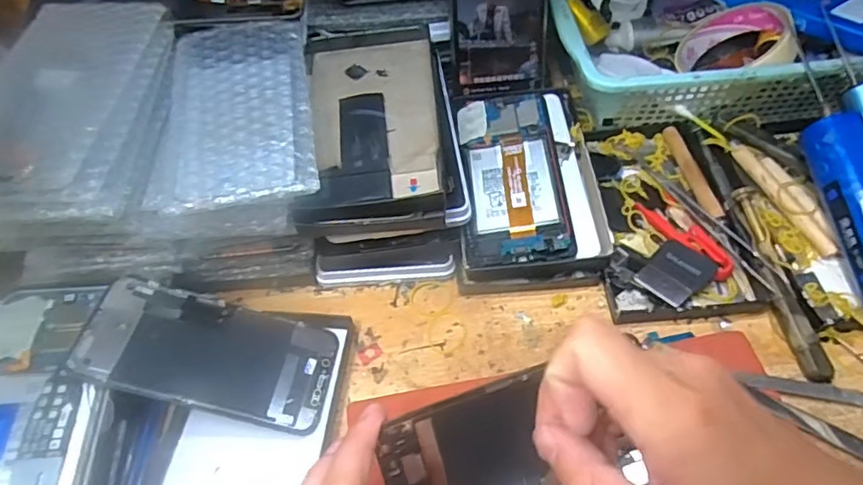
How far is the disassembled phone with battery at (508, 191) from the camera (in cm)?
43.6
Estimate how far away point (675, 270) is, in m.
0.39
